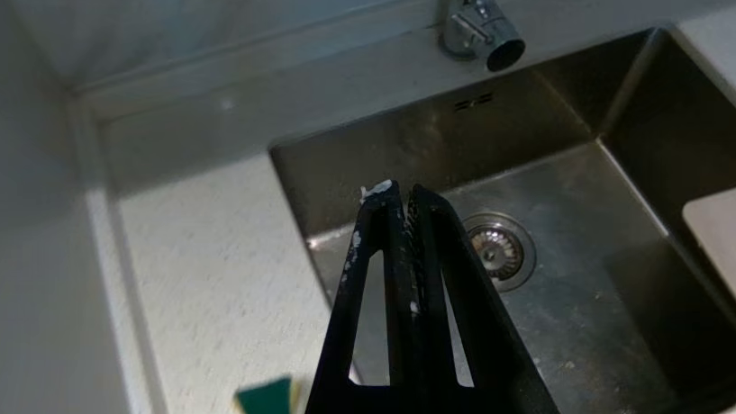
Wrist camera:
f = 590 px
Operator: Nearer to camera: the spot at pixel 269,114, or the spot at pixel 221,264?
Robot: the spot at pixel 221,264
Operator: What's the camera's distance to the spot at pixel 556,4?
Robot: 28.8 inches
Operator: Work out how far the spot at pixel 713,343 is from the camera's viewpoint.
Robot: 27.4 inches
